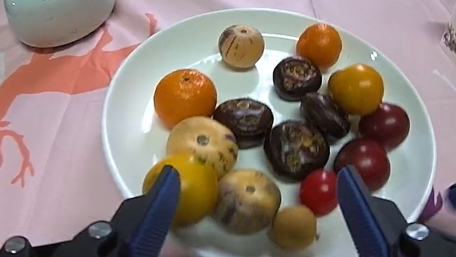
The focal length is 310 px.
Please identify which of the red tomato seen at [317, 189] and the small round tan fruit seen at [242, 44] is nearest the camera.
The nearer one is the red tomato.
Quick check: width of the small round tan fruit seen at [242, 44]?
Close to 4.1 centimetres.
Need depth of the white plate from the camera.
20.7 centimetres or so.
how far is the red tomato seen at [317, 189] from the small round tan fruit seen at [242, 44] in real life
Around 14.1 centimetres.
